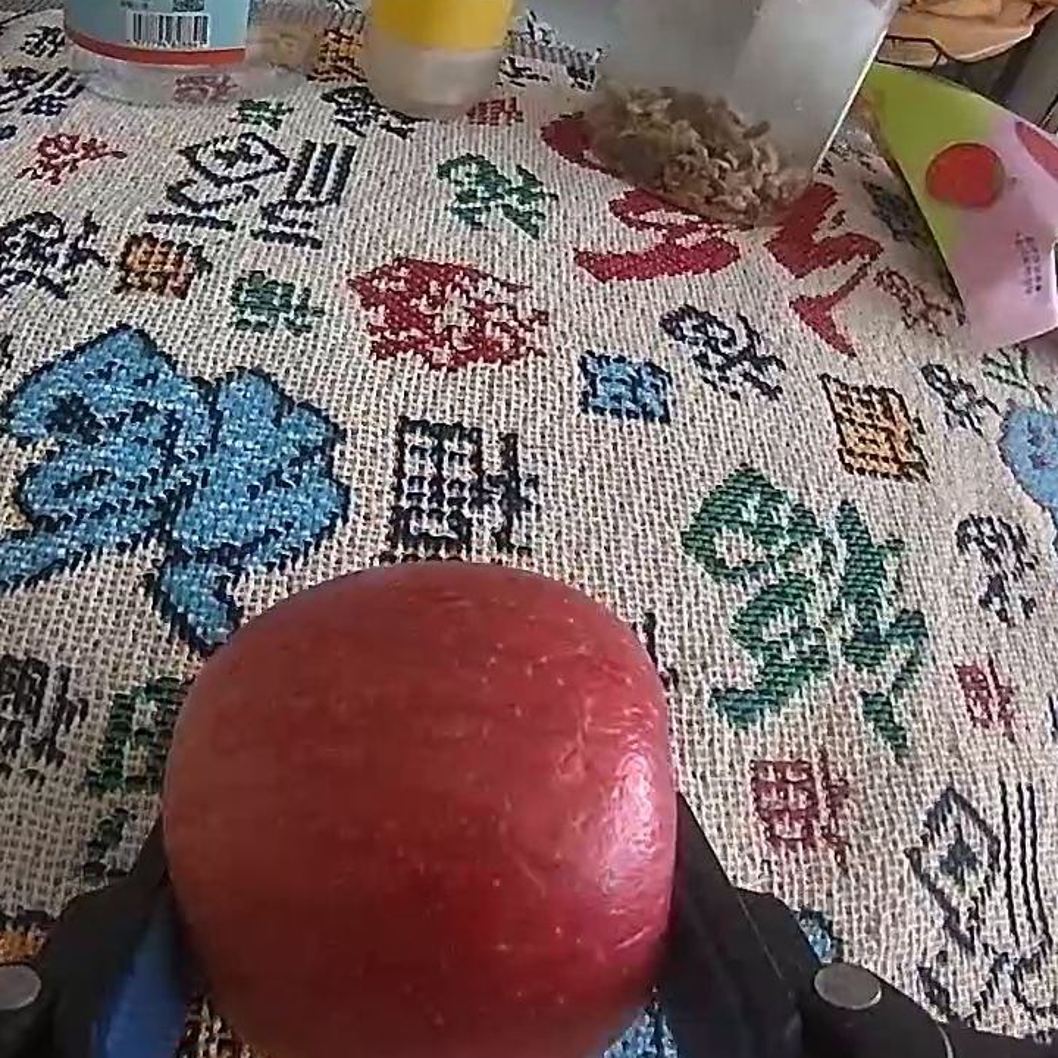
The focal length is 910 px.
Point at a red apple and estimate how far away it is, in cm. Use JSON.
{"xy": [420, 779], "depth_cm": 8.2}
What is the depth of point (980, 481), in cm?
21.7
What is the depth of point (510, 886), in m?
0.081
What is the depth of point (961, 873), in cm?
15.1
